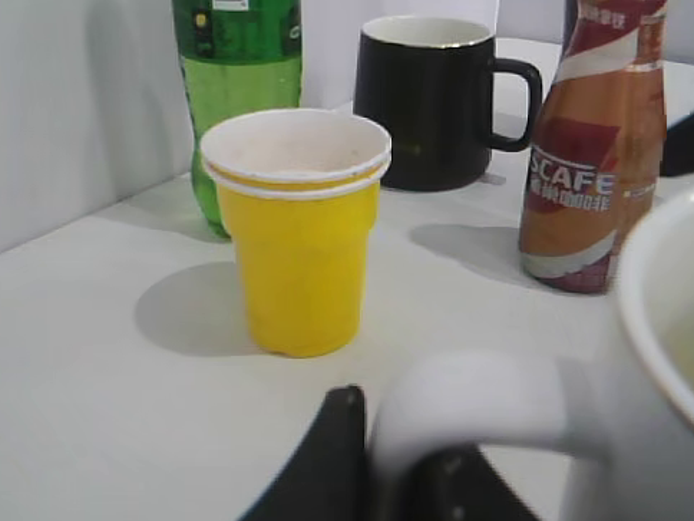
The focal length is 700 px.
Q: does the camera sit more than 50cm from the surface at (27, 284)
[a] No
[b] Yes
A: a
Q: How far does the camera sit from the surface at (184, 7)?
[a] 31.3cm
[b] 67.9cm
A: a
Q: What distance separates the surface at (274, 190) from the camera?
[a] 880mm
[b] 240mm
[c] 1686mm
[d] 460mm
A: b
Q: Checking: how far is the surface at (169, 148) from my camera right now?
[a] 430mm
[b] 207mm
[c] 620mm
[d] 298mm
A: a
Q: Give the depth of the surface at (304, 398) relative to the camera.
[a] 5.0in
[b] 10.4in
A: b
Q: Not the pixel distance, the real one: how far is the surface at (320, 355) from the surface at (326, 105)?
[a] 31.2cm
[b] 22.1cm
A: a
